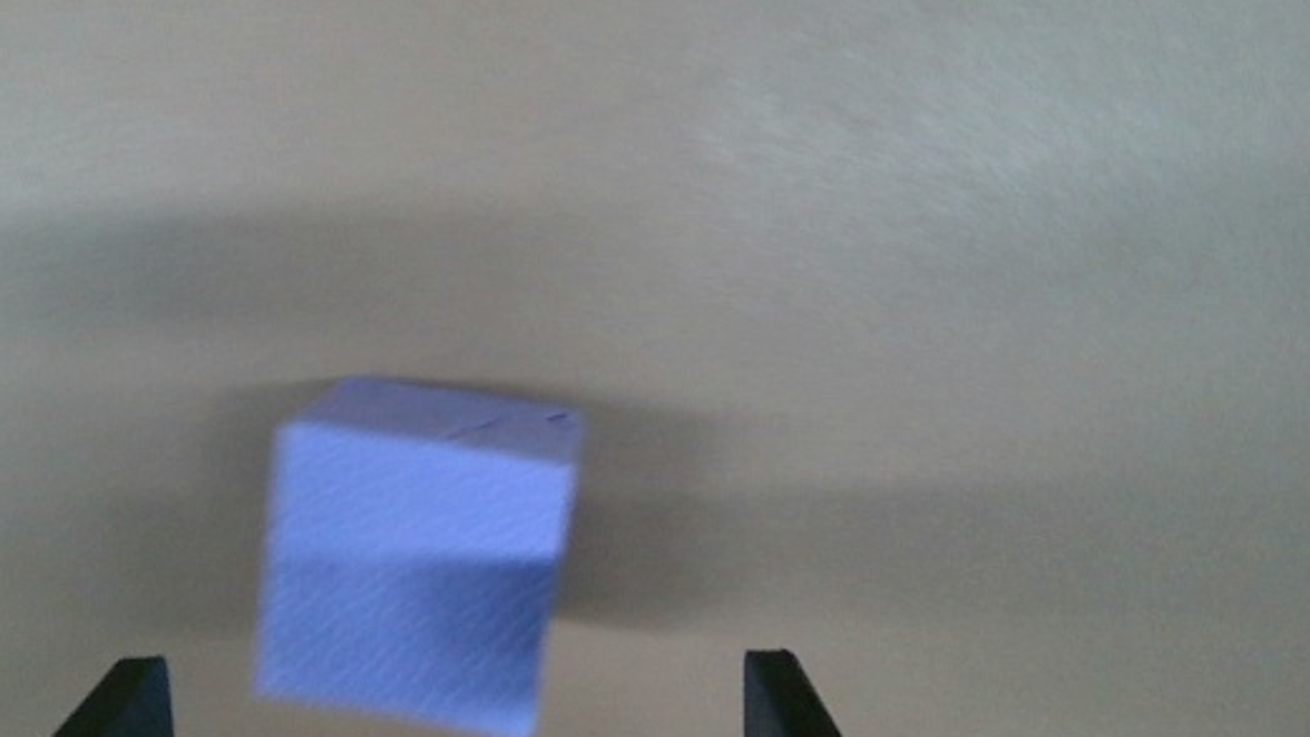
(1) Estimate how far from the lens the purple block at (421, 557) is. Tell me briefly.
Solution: From where the picture was taken, the purple block at (421, 557) is about 19.7 cm away.
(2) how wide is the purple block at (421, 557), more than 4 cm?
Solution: yes
